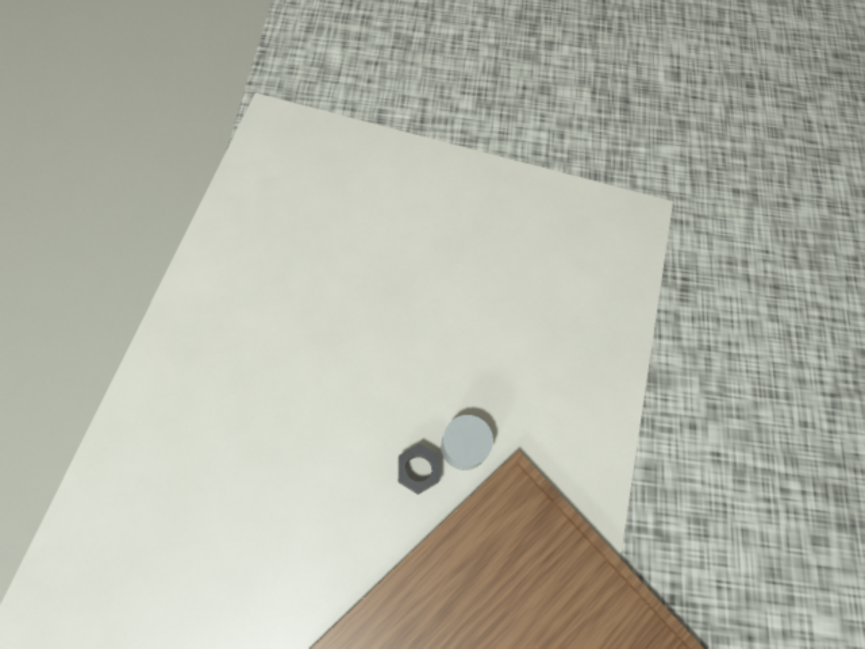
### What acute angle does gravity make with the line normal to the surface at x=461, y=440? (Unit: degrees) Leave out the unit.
0

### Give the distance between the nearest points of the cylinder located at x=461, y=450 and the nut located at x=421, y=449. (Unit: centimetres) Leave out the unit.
0.4

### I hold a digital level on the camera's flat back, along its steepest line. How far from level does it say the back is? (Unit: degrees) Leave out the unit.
21

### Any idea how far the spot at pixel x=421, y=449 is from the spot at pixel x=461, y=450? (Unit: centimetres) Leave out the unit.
3.3

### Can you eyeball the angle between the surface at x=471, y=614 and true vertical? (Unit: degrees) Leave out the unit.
90

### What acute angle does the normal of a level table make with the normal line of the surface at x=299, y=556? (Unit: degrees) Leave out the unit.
0

